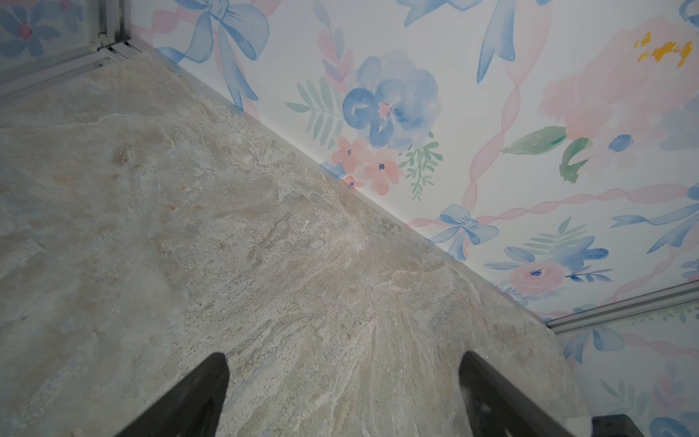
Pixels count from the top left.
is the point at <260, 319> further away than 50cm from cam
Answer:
no
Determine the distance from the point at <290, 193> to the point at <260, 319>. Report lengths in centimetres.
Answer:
18.0cm
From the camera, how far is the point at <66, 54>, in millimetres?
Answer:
307mm
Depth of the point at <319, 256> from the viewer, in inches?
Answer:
13.7in
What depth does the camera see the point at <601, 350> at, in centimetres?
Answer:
66.0cm
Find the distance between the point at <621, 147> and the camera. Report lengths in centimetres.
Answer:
40.1cm
